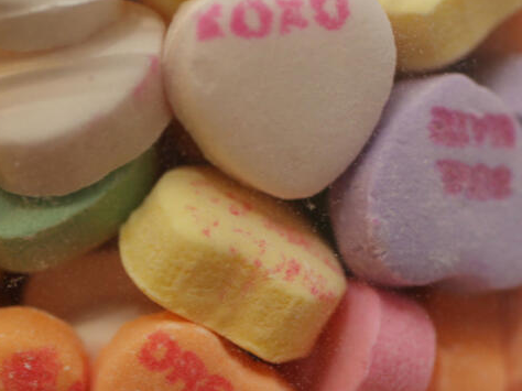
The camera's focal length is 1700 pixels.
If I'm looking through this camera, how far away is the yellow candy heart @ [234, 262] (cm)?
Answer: Somewhere near 12.9 cm.
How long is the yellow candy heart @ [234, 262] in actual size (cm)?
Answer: 1.7 cm end to end.
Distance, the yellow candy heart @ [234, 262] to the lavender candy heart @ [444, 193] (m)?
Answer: My estimate is 0.019 m.
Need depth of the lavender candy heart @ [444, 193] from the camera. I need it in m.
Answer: 0.135 m or so.
